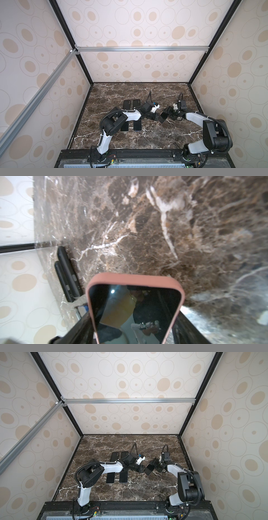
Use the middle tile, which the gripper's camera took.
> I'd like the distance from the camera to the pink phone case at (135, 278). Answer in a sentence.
Relative to the camera, the pink phone case at (135, 278) sits at a depth of 66 mm.
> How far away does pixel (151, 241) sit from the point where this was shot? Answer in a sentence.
In this image, the depth of pixel (151, 241) is roughly 104 mm.
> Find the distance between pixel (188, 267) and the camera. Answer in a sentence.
The photo places pixel (188, 267) at a depth of 88 mm.
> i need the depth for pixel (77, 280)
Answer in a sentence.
The distance between the lens and pixel (77, 280) is 273 mm.
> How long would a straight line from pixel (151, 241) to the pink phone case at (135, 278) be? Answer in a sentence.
Pixel (151, 241) and the pink phone case at (135, 278) are 53 mm apart.
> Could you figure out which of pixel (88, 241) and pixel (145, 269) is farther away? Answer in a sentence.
Of the pair pixel (88, 241) and pixel (145, 269), the one farther out is pixel (88, 241).
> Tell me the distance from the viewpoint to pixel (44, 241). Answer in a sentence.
Seen from the camera, pixel (44, 241) lies at a depth of 421 mm.
